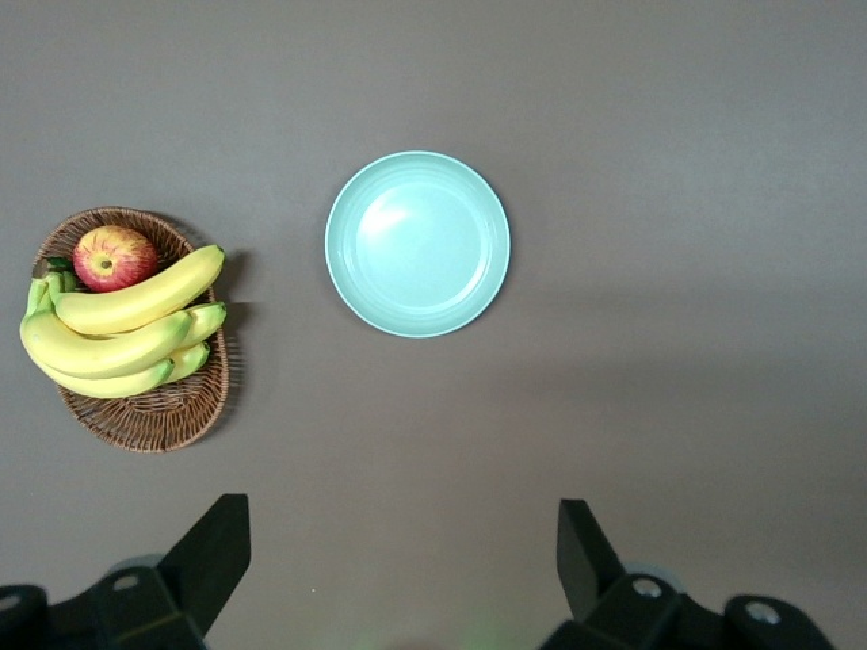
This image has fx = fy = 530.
Prompt: Question for the scene: gripper goes 58 centimeters ahead in its facing direction — is the plate at (416, 233) still beyond it?
Response: No

